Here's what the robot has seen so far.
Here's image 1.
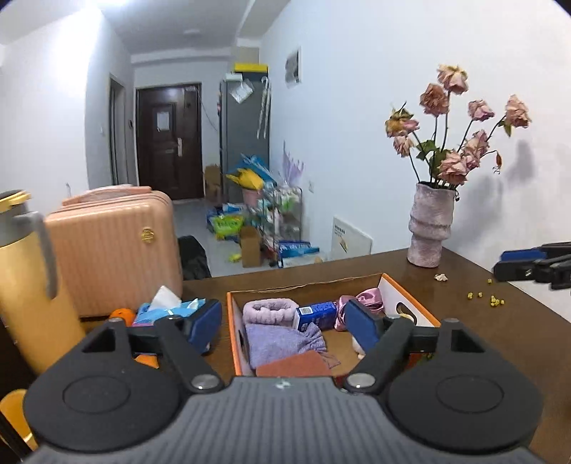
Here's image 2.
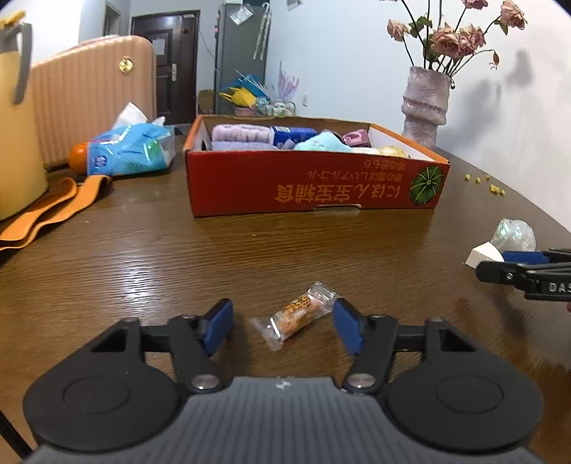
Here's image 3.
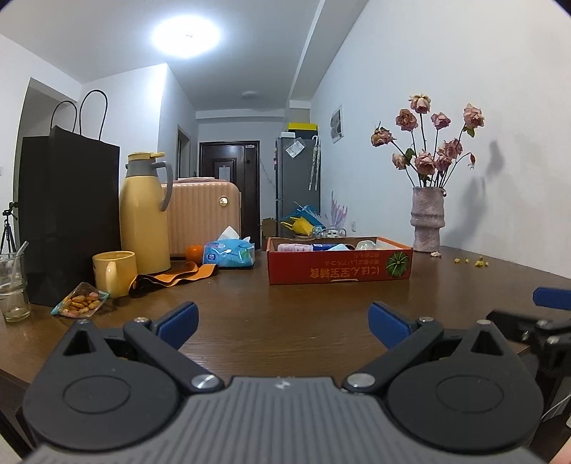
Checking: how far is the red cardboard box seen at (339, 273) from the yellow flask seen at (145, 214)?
Approximately 47.7 centimetres
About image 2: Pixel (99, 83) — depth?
Approximately 33.0 centimetres
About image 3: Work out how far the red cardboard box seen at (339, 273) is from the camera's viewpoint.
Approximately 55.3 centimetres
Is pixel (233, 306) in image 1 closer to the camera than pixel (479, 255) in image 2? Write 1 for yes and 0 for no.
0
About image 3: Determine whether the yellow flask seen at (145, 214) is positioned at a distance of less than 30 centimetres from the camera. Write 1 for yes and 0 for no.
0
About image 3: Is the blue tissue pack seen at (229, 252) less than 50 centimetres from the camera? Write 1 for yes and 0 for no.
0
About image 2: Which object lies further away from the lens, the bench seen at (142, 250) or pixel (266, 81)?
Pixel (266, 81)
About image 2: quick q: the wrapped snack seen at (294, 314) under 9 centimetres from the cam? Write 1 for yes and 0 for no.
0
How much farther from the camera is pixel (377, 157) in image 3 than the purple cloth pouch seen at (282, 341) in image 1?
135.7 centimetres
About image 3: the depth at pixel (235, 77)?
Approximately 326.3 centimetres
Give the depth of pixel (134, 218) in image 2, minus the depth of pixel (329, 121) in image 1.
-136.0 centimetres
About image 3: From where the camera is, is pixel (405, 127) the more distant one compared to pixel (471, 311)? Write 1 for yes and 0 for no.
1
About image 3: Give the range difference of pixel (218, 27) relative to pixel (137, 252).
Approximately 142.6 centimetres
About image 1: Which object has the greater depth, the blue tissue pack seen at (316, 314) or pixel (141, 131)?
Pixel (141, 131)
